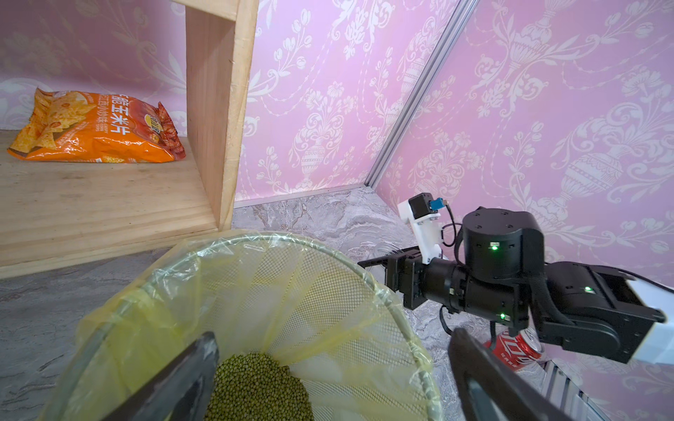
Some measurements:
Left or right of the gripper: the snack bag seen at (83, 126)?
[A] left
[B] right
[A] left
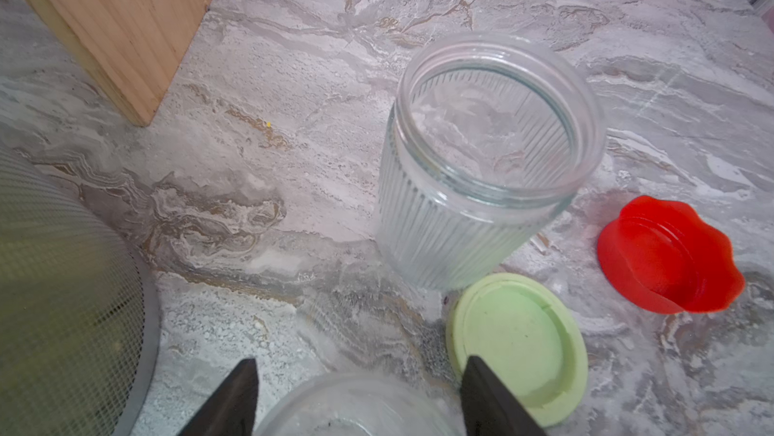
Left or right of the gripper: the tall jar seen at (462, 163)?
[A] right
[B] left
[A] right
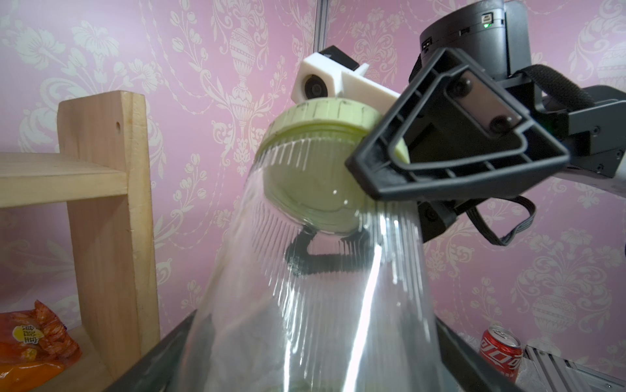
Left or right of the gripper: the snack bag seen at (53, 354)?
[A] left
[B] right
[A] left
